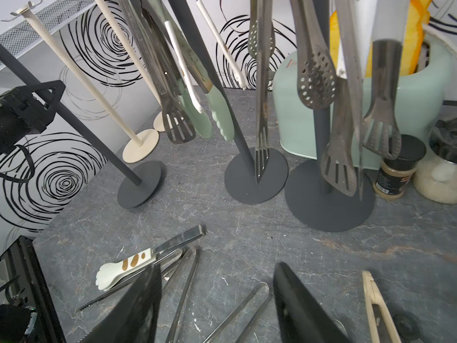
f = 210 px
**Question:** If the camera panned right, would the spice jar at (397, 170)'s distance from the centre of the view grow?
**Answer:** No

**Question:** If the arm reached for the image centre instead of the spice jar, which way would it be off from the spice jar, right or left?
**Answer:** Left

